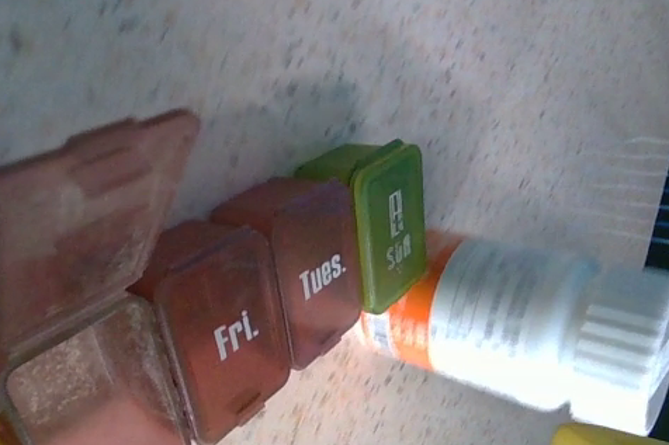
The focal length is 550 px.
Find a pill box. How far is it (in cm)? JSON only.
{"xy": [222, 336], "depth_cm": 10.5}
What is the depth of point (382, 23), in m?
0.16
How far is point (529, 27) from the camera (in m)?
0.24
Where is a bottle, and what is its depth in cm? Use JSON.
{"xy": [519, 329], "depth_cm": 13.8}
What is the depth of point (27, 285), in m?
0.08
